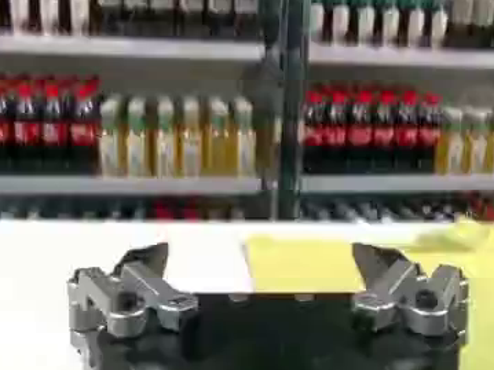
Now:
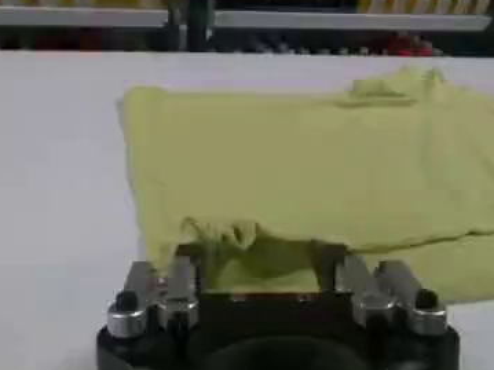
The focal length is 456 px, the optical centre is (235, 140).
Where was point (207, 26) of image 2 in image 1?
[295, 191]
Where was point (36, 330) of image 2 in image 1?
out of view
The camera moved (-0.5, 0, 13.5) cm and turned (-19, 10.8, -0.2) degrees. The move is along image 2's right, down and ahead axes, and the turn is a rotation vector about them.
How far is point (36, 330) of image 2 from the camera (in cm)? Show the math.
Match in image 1: out of view, so can't triangulate
Depth: about 22.0 cm
